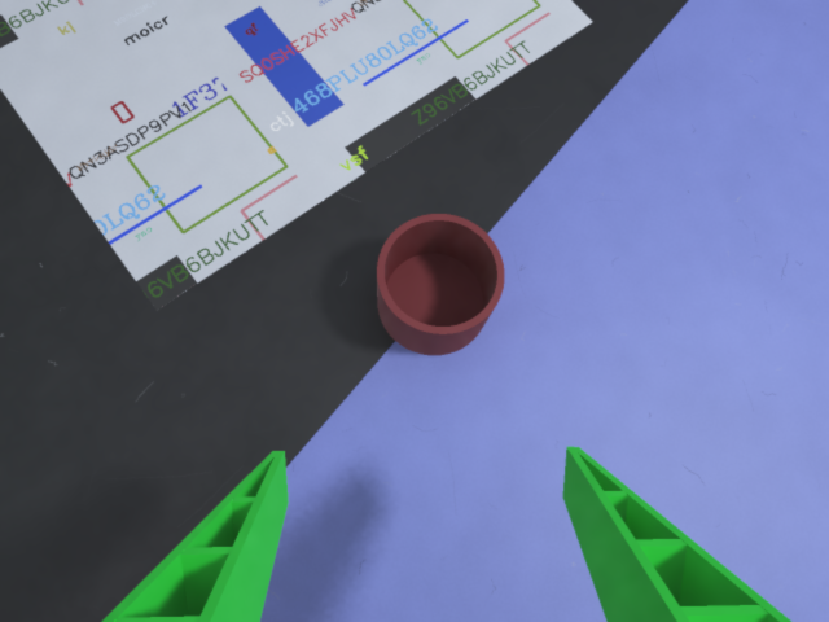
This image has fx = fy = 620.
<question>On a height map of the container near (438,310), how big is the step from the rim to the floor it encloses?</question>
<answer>0.03 m</answer>
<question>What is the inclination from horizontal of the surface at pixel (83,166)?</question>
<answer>0 degrees</answer>
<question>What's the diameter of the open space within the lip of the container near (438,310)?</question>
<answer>0.04 m</answer>
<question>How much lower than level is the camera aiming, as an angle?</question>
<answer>73 degrees</answer>
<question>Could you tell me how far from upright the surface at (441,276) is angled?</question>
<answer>90 degrees</answer>
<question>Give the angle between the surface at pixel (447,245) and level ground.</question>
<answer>90 degrees</answer>
